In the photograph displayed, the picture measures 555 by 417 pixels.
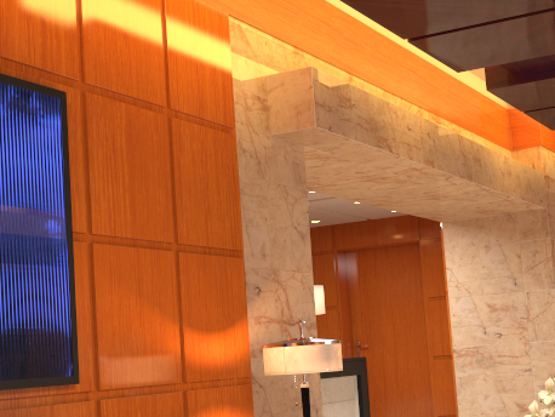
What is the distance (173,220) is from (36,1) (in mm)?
1528

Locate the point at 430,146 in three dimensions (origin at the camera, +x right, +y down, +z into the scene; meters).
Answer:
(1.33, -0.54, 9.36)

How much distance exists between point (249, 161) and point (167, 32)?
1.17 m

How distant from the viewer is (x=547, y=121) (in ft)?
34.1

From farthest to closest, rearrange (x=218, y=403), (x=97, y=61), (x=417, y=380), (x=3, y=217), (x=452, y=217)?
1. (x=417, y=380)
2. (x=452, y=217)
3. (x=218, y=403)
4. (x=97, y=61)
5. (x=3, y=217)

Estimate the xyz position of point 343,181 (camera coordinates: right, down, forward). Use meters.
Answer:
(0.59, -0.24, 9.67)

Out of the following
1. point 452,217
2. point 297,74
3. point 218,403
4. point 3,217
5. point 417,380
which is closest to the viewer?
point 3,217

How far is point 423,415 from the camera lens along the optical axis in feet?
49.0

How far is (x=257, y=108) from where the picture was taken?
24.2ft

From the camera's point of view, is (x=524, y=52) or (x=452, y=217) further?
(x=452, y=217)

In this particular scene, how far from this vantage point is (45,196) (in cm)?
515

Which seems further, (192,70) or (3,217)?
(192,70)

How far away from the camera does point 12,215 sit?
16.2 feet

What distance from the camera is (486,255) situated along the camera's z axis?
1301cm

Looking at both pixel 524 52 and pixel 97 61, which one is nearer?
pixel 97 61

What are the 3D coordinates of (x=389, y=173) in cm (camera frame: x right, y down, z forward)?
(98, -30, 944)

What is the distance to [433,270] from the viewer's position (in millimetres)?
14697

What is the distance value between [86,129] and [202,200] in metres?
1.13

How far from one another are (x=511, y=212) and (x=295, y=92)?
239 inches

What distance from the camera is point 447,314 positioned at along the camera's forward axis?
1455 cm

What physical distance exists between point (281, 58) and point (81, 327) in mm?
3152

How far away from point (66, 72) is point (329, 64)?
11.2 feet

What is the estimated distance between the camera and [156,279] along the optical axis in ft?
19.6
